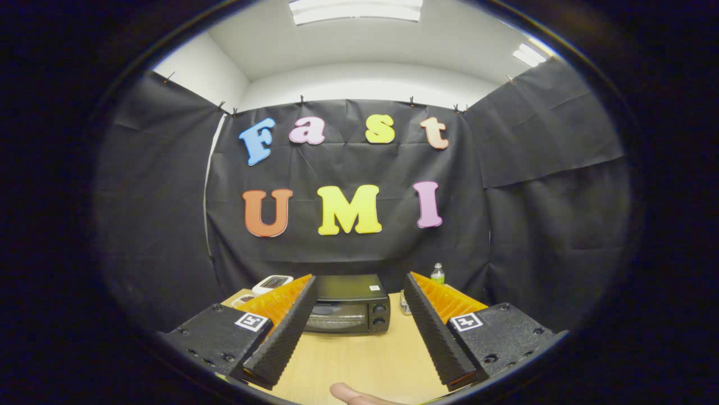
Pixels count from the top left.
(1) ok so the dark screen at (272, 283) and the surface at (473, 261), which one is further away from the camera in this shot
Solution: surface at (473, 261)
(2) The surface at (371, 90) — depth, in inches?
Solution: 48.8
(3) What's the range from the camera to the small black box-shaped toaster oven at (348, 307), in inches?
Solution: 18.0
(4) Which is the closer of the two, the surface at (249, 94) or the green cap at (437, 274)?
Solution: green cap at (437, 274)
(5) Check if the surface at (403, 112) is closer to camera than the surface at (281, 237).
Solution: No.
(6) Checking: how far is the surface at (332, 251) from my camera right now, in inches?
Solution: 37.4
(7) Please report the distance between the lens and the surface at (488, 98). Answer in inches.
Solution: 34.2
(8) Could you work out the distance between the green cap at (437, 274) and the small black box-shaped toaster oven at (348, 307), in inches?
Solution: 16.4
